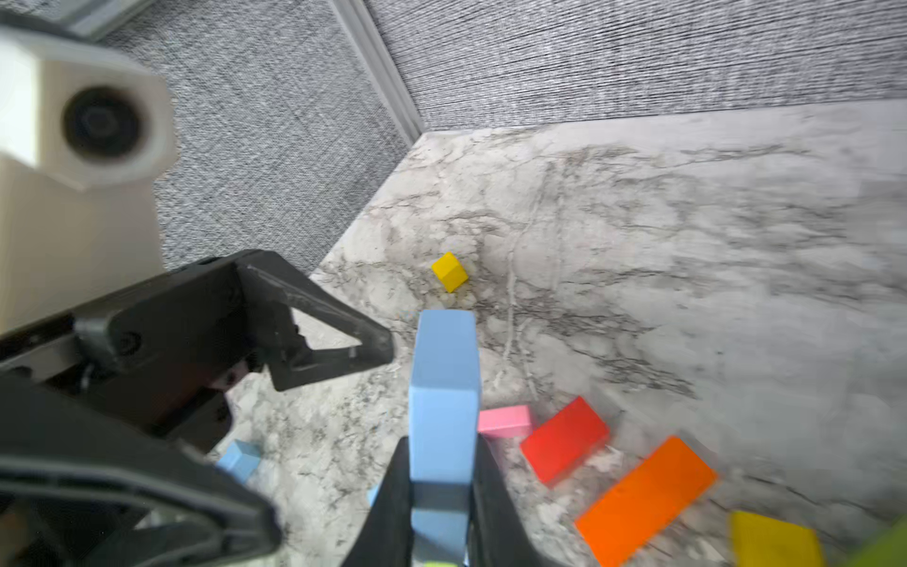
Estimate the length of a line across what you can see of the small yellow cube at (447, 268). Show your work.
Real span ≈ 4.2 cm
Endpoints: (440, 258), (460, 286)
Span in the image = √((460 - 440)² + (286 - 258)²) = 34 px
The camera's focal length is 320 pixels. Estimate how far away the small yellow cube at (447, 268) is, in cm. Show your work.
Depth = focal length · real span / span in the image = 320 · 4.2 / 34 = 39.5 cm
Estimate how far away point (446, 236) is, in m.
0.479
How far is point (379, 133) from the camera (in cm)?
72.8
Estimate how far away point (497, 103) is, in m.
0.569
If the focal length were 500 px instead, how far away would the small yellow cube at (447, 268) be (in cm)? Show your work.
Depth = focal length · real span / span in the image = 500 · 4.2 / 34 = 61.8 cm
